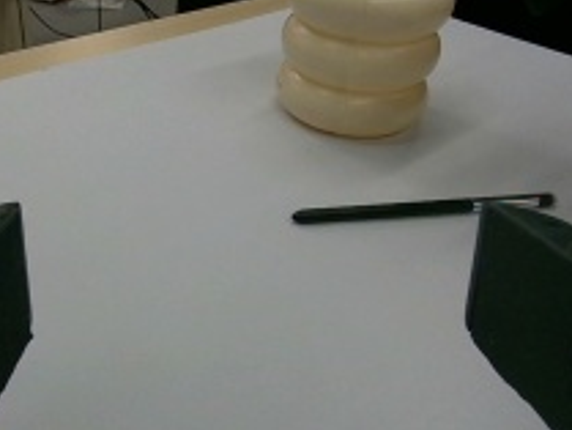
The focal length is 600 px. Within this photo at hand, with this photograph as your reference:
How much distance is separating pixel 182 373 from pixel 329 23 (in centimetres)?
22.6

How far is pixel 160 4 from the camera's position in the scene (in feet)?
5.975

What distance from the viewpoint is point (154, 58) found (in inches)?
18.84

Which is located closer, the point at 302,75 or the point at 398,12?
the point at 398,12

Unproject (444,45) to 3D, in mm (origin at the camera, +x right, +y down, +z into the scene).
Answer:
(146, -159, 575)

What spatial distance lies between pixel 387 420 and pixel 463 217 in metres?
0.151

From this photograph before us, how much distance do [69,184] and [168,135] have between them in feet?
0.266

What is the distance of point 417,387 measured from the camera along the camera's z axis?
245mm

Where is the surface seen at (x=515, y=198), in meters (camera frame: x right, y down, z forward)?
(0.132, -0.010, 0.367)

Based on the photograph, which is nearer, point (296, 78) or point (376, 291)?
point (376, 291)

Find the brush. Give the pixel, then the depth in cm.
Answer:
(422,209), 34.0 cm

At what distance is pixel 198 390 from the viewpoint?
0.227 metres

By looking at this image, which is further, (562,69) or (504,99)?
(562,69)

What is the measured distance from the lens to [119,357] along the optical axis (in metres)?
0.233

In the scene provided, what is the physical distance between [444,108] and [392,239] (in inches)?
6.95

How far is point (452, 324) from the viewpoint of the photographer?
0.276 metres

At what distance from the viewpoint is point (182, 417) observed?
0.707 ft

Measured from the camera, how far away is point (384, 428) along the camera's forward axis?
227 millimetres
